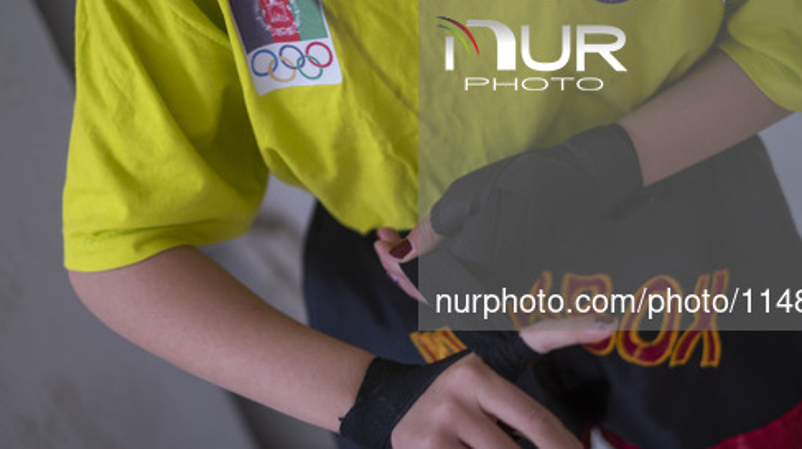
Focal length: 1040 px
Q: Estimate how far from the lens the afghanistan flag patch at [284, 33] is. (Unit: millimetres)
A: 784 mm.
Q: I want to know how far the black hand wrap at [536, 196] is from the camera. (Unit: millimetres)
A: 778 mm.
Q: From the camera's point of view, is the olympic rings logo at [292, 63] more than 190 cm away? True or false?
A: False.
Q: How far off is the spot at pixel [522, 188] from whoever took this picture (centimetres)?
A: 77.8 cm.
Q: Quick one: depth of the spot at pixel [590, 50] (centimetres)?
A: 79.9 cm.
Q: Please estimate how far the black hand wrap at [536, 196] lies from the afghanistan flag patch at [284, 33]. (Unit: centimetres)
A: 22.5 cm.
